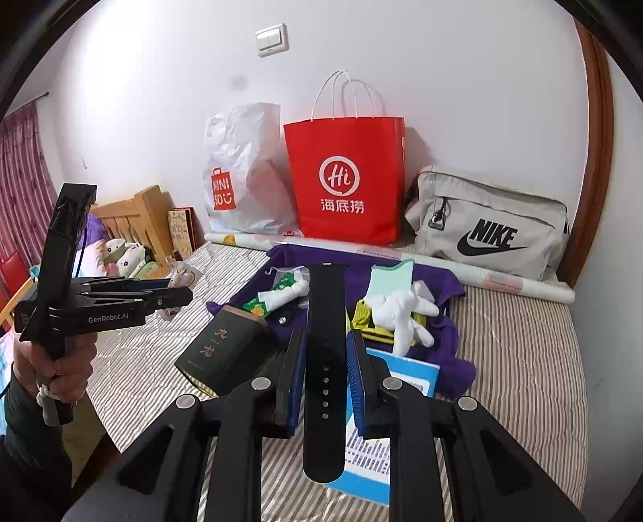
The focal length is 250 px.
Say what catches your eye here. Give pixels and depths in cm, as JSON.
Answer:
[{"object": "wooden headboard", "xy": [136, 221], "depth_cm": 96.5}, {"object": "dark green tin", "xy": [221, 349], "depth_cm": 27.7}, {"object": "black watch strap", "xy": [324, 361], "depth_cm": 11.5}]

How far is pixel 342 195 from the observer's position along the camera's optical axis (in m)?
0.49

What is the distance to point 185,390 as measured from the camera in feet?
0.96

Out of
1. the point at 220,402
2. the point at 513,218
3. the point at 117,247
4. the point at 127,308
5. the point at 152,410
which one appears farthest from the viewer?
the point at 117,247

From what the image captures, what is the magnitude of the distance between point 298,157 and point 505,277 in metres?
0.47

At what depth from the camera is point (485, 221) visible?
37.5cm

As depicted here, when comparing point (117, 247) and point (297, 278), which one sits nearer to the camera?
point (297, 278)

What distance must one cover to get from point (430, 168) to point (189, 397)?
1.617 ft

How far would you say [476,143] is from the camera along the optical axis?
41.4 centimetres

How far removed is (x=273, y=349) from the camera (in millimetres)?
342

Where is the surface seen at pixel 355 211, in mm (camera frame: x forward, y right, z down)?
(504, 59, -130)

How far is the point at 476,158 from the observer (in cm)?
43.3

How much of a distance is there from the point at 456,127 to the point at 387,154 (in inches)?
7.69

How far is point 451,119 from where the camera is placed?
16.03 inches

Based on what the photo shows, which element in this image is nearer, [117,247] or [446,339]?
[446,339]

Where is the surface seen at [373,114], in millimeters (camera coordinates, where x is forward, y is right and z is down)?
(468, 106, -358)

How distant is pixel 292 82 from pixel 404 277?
1.748 ft

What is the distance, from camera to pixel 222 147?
18.90 inches
